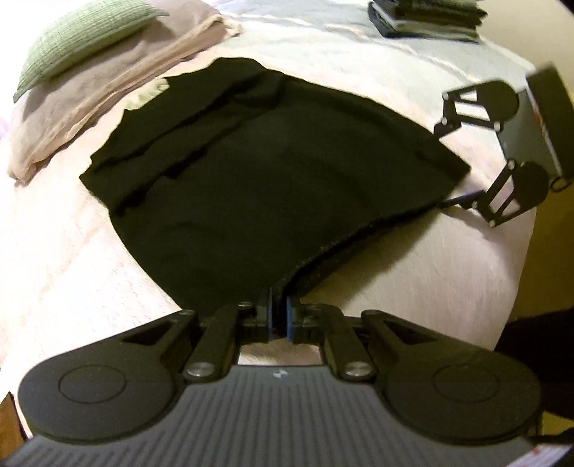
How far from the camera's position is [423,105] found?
13.81 inches

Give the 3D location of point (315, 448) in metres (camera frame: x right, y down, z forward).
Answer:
(0.005, 0.041, 0.039)

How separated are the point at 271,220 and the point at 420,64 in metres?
0.48

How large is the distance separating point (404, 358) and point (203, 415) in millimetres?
54

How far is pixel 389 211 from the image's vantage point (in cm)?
25.6

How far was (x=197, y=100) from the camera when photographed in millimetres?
395

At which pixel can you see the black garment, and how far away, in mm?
[265, 172], 300 mm

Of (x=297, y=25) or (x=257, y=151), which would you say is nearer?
(x=257, y=151)

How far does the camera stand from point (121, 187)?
1.067ft

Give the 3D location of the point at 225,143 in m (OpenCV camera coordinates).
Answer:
(-0.086, -0.125, 0.340)

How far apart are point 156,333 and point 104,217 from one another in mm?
324

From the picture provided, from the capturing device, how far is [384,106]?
32.9 cm

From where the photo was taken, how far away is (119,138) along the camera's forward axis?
0.39 metres

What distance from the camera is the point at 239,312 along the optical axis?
0.330 feet

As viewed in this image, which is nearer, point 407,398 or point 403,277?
point 407,398

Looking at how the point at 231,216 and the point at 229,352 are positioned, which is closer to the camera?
the point at 229,352

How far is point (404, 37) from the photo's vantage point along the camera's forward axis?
510mm

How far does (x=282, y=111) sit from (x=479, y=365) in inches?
15.13
